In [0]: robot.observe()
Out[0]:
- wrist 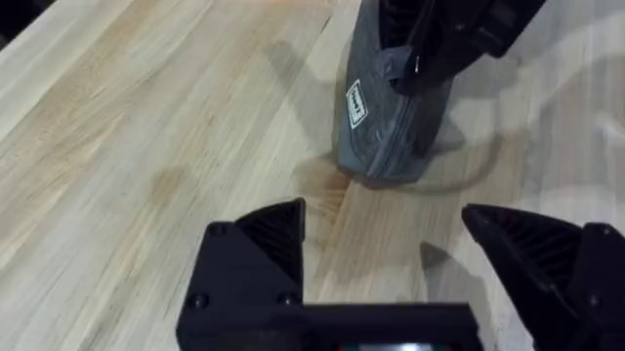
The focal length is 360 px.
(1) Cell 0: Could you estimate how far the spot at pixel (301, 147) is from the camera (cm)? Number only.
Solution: 33.0
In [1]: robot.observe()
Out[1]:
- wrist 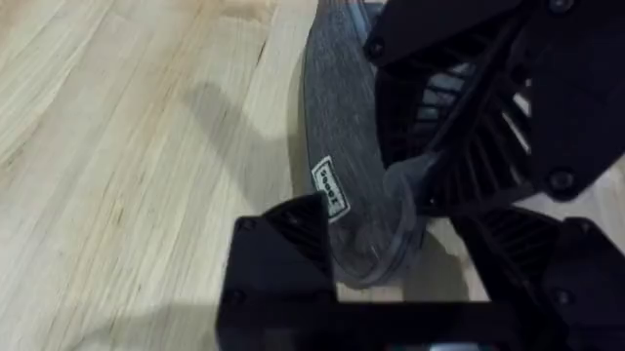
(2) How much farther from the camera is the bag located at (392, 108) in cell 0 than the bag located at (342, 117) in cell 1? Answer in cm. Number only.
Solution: 5.2
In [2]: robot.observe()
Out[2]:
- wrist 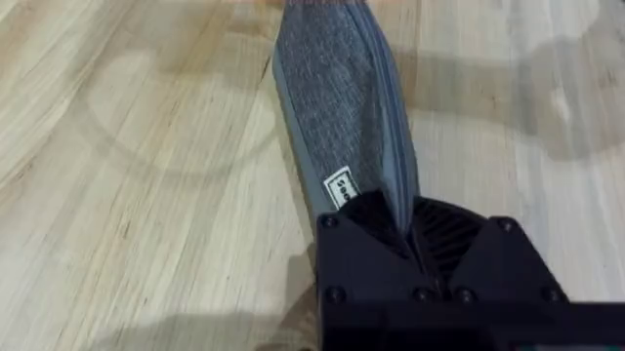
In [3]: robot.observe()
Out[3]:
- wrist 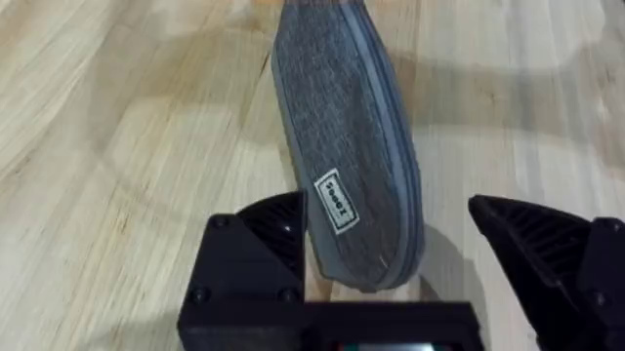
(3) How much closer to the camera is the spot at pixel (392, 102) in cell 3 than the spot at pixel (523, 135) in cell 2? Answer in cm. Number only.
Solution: 13.0
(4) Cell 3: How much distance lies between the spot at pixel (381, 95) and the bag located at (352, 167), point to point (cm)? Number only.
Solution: 4.4
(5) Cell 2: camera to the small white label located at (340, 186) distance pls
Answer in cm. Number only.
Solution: 20.3
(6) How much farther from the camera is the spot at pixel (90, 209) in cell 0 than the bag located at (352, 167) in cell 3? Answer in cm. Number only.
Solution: 10.0
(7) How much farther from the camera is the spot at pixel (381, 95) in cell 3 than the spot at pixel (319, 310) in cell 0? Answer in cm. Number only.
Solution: 8.2
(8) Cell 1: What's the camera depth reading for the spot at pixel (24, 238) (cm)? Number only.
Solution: 23.1
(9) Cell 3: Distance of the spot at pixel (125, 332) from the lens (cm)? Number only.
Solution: 21.7
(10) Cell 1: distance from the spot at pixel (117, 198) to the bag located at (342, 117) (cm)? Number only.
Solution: 16.6
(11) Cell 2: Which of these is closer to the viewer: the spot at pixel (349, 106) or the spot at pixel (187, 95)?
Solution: spot at pixel (349, 106)
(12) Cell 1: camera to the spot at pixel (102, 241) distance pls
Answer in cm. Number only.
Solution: 23.5
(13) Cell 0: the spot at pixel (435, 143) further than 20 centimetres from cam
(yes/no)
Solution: yes
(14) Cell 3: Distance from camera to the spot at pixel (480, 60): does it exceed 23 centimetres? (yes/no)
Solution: yes
